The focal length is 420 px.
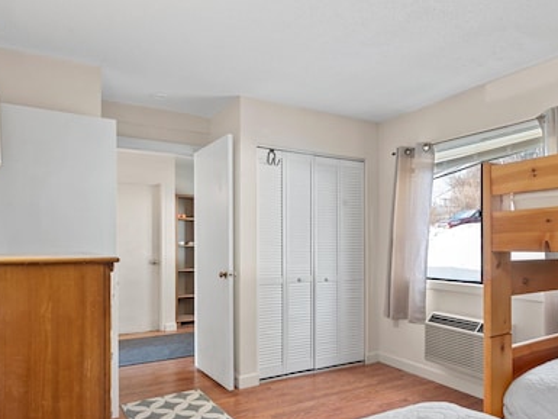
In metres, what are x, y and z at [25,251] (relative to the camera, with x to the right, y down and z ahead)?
(-1.50, 0.26, 2.59)

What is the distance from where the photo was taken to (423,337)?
3.52 metres

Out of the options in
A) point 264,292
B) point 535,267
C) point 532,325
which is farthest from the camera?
point 264,292

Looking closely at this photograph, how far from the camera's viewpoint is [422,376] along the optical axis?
3525 mm

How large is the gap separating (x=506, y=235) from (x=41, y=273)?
1.75 m

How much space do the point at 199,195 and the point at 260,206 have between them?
2.20 feet

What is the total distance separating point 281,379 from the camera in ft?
11.6

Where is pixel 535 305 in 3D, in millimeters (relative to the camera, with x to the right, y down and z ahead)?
(1757, 656, 2717)

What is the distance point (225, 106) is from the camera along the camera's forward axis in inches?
150

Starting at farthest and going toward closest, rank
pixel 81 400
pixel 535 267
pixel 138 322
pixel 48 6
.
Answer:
pixel 138 322 > pixel 48 6 > pixel 535 267 > pixel 81 400

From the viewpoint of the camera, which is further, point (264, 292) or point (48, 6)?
point (264, 292)

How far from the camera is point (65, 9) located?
233 cm

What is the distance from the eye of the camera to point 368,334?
402 cm

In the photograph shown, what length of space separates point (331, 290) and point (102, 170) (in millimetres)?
2183

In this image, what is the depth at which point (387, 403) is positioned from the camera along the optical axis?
9.75ft

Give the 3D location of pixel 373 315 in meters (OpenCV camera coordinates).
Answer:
(0.95, 1.07, 4.08)

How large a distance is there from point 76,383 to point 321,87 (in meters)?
2.71

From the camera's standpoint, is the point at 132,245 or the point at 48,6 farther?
the point at 132,245

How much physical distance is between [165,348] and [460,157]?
12.1 feet

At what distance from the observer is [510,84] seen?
2940mm

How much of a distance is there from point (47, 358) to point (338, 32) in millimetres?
2150

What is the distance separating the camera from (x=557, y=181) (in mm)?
1631

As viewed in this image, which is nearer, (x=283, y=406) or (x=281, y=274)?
(x=283, y=406)
